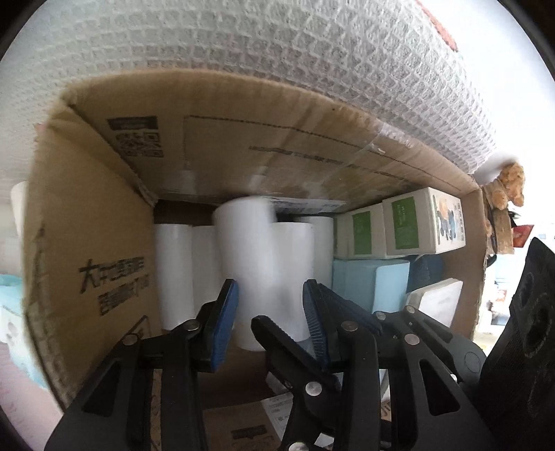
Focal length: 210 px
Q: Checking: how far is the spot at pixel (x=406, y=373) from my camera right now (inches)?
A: Approximately 2.1 in.
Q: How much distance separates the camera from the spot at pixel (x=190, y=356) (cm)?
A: I'd say 6.5 cm.
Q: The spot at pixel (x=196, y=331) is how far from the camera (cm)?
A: The camera is 7.5 cm from the spot at pixel (x=196, y=331).
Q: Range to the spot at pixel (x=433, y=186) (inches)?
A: 5.2 in.
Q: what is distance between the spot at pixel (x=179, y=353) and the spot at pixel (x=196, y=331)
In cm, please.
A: Approximately 1.4 cm.
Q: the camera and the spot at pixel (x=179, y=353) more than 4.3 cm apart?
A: yes
